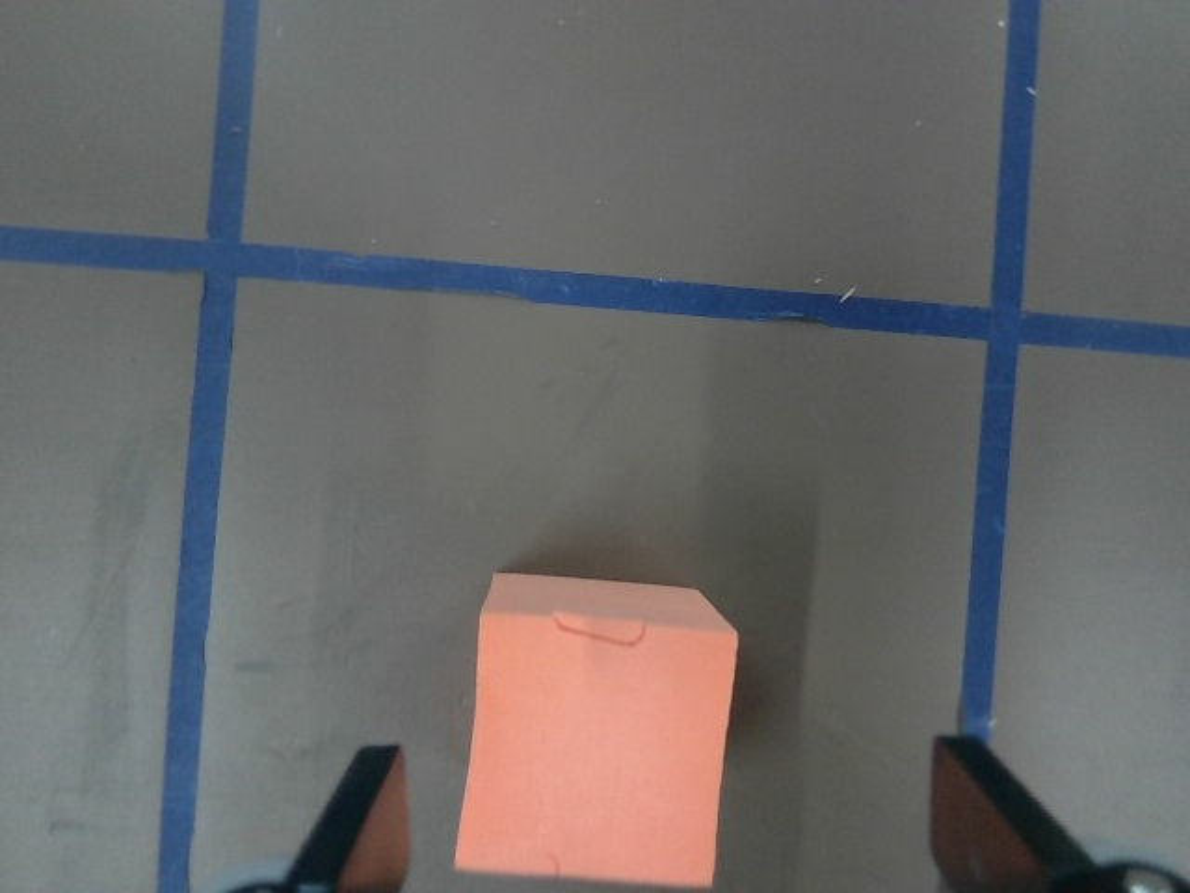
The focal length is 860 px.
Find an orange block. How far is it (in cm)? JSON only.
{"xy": [605, 679], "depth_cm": 20.1}
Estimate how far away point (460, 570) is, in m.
0.257
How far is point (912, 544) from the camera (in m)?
0.263
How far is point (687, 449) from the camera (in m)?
0.259
